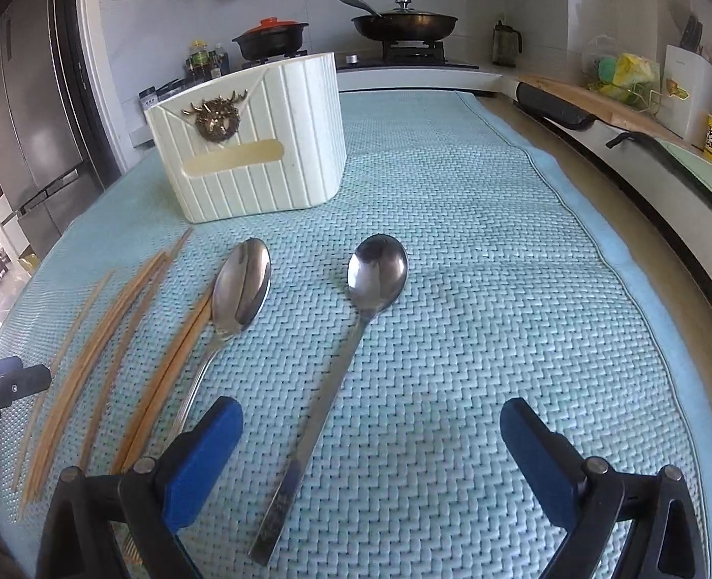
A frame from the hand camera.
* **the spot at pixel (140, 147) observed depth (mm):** 710
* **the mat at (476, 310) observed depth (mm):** 164
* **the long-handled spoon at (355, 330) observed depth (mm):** 166
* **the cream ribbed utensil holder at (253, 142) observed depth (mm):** 213
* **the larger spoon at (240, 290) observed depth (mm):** 171
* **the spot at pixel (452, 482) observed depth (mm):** 104
